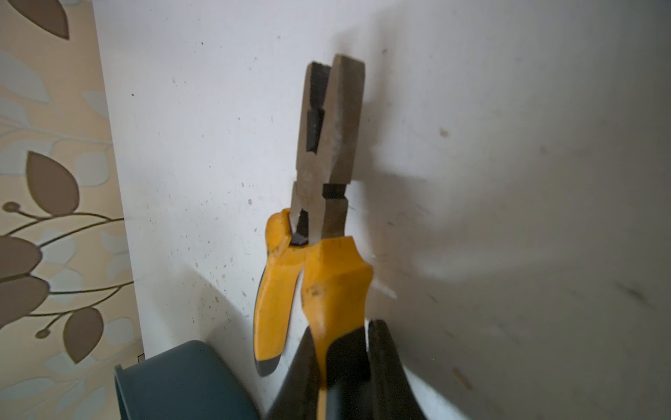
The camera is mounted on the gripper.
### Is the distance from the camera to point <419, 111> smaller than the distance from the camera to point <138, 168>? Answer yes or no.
yes

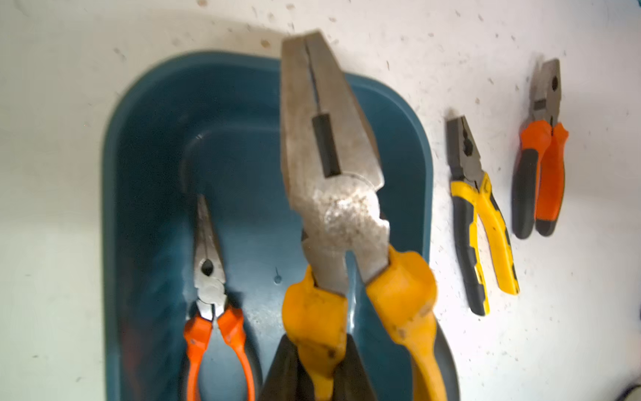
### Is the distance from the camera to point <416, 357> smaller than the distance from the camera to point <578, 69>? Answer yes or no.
yes

